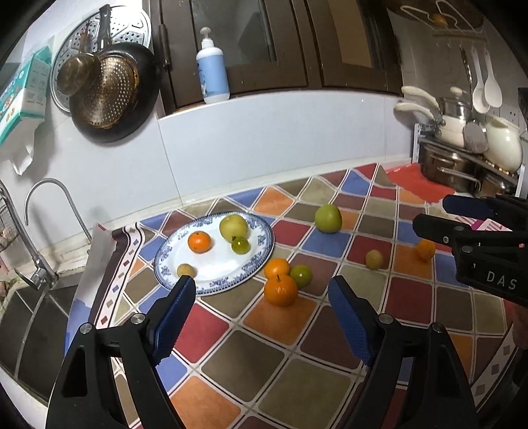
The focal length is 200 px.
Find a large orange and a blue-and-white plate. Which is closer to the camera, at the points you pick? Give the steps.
Large orange: at (281, 291), depth ≈ 22.1 cm
Blue-and-white plate: at (220, 270), depth ≈ 30.2 cm
Depths: 22.1 < 30.2
Answer: large orange
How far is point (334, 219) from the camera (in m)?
0.318
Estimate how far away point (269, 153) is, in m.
0.438
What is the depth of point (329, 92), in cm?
38.9
